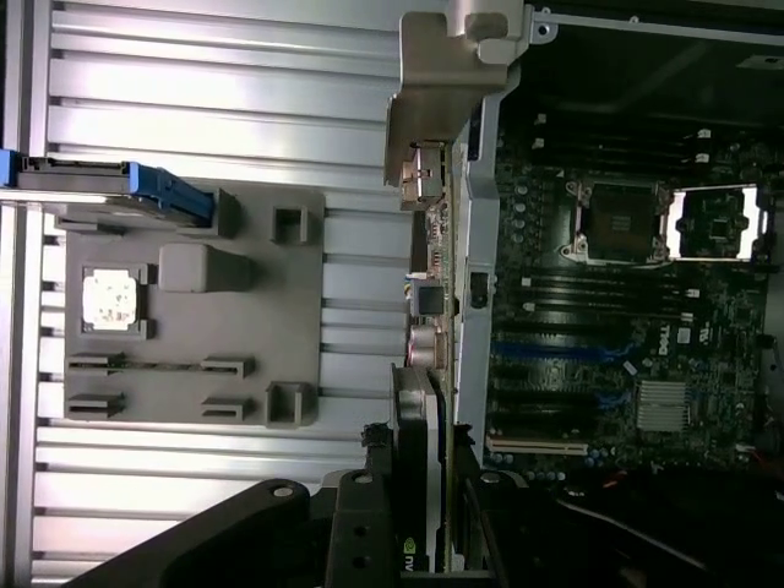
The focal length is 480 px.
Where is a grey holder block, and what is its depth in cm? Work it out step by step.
Position in the image: (289, 401)
Edge pixels: (290, 382), (290, 428)
Size in pixels = 428 - 382 = 46 px
True size ≈ 3.8 cm
Depth = focal length · true size / size in pixels = 480 · 3.8 / 46 = 39.7 cm
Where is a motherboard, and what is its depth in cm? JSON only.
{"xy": [635, 233], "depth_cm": 41.7}
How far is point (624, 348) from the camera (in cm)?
42.0
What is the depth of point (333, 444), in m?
0.429
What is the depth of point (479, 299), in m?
0.262
